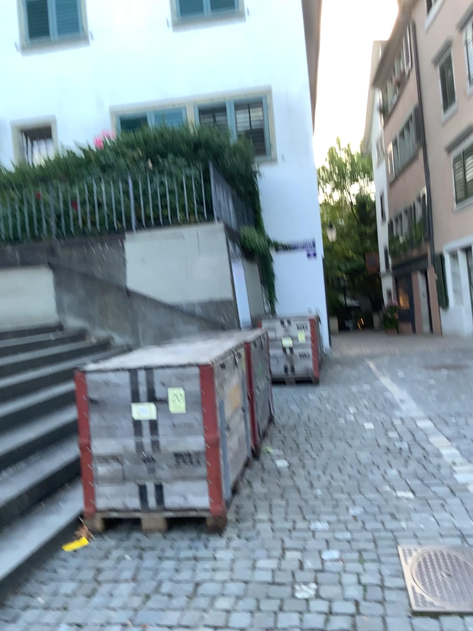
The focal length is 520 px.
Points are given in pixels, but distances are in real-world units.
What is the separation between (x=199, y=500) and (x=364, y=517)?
905 mm

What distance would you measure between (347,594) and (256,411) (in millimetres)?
2133

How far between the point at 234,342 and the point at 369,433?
4.90 ft

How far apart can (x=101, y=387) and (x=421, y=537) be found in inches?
73.2

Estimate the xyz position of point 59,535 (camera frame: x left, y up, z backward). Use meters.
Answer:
(0.96, -1.23, -2.85)

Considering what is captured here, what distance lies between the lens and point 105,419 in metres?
2.97

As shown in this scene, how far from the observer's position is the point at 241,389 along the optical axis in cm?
382

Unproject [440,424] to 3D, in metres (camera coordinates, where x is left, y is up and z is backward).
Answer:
(-1.75, -0.98, -4.45)

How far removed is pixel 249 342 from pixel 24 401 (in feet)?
6.27

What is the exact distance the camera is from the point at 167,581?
2367mm

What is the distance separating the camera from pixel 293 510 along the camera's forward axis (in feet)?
9.88

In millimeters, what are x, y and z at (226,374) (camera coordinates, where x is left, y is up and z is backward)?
(59, -441, -3494)

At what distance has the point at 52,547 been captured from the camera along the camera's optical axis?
2727 mm

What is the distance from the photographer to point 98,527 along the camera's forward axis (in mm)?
2949

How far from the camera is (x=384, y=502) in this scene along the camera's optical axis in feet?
9.88

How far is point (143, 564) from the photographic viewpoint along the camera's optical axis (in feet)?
8.31

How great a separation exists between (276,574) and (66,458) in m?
1.84

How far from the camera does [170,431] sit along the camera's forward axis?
290 cm
